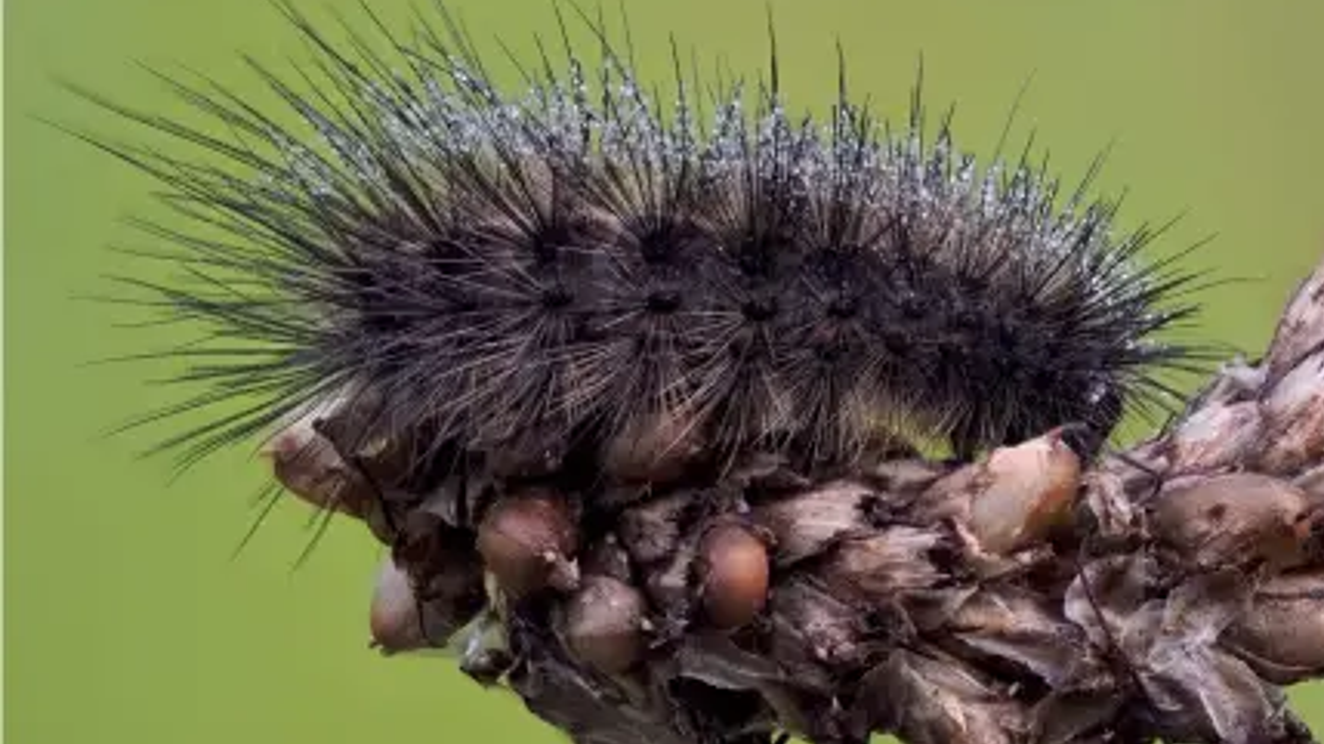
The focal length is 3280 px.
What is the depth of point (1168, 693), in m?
0.066
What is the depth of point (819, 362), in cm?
7.7
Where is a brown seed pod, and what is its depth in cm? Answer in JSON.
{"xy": [1313, 625], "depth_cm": 6.6}
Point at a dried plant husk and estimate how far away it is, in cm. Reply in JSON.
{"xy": [1007, 557], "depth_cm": 6.6}
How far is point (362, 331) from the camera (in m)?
0.077
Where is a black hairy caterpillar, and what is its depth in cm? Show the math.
Pixel: (618, 270)
Opposite edges: (146, 223), (1183, 316)
Apparent size = sqrt((1183 - 146)^2 + (316 - 223)^2) = 1041 px
Actual size: about 2.5 cm
Distance = focal length * actual size / apparent size = 3280 * 2.5 / 1041 = 7.9 cm
